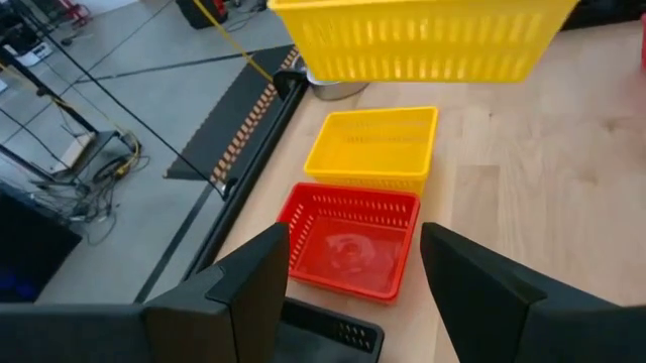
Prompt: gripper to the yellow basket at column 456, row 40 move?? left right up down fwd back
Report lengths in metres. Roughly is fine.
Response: 0.06 m to the right, then 0.07 m up, then 0.09 m forward

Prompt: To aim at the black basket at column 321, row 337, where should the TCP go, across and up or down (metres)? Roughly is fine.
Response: 0.01 m to the left, then 0.20 m down

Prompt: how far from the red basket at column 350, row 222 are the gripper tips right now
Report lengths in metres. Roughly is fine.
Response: About 0.30 m

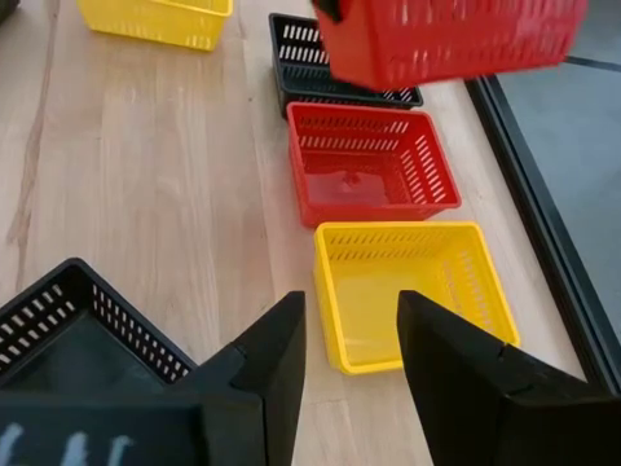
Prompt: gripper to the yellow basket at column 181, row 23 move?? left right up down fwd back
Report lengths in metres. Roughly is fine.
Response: 0.14 m to the left, then 0.11 m up, then 0.36 m forward

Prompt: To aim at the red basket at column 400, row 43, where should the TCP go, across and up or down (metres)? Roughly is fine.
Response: 0.04 m to the right, then 0.07 m up

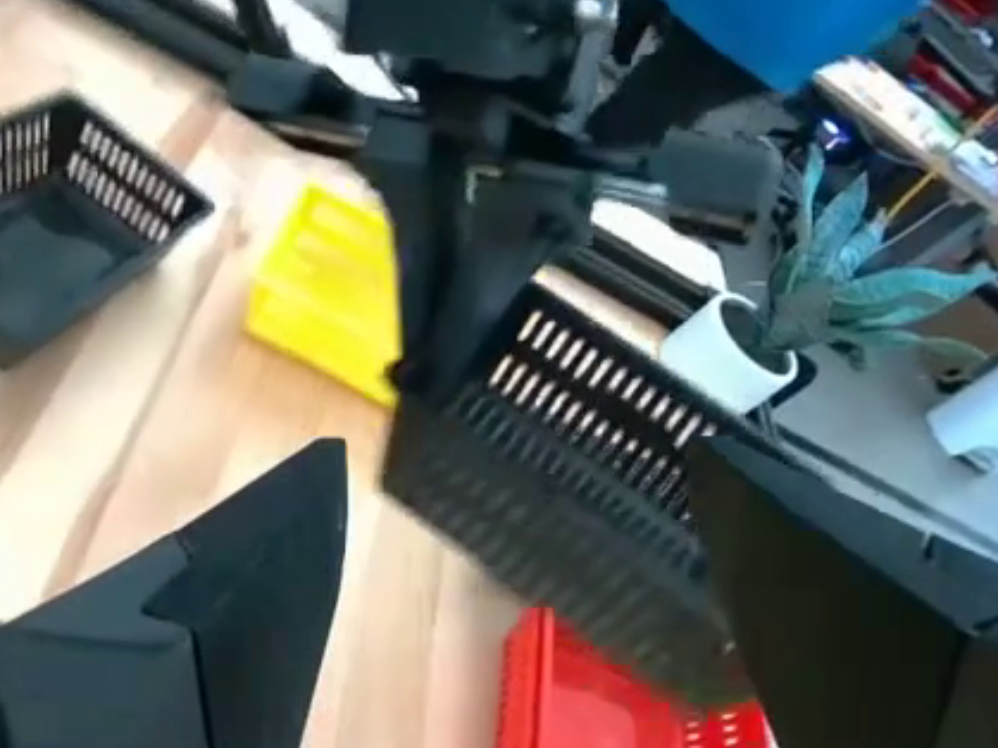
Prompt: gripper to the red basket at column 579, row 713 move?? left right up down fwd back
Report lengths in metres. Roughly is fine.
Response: 0.07 m to the right, then 0.29 m down, then 0.24 m forward

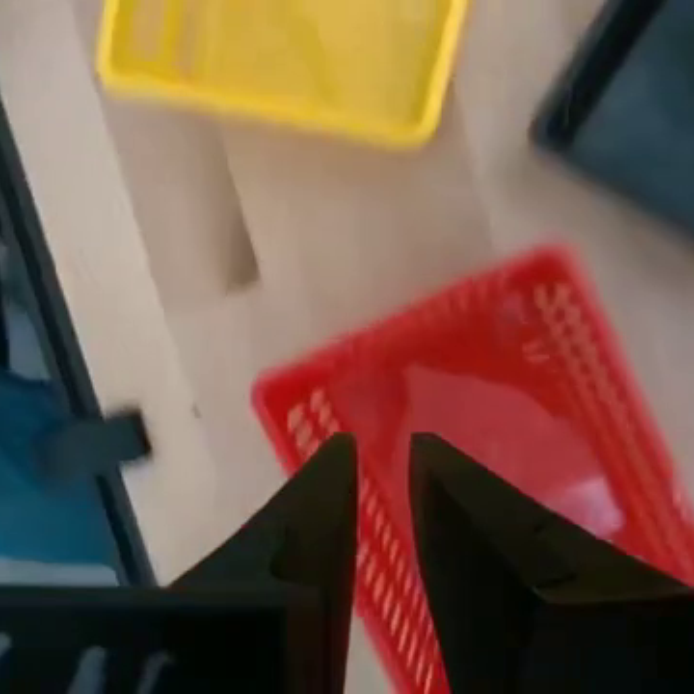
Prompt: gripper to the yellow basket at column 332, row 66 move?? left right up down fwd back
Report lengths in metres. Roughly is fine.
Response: 0.01 m to the left, then 0.07 m up, then 0.17 m forward

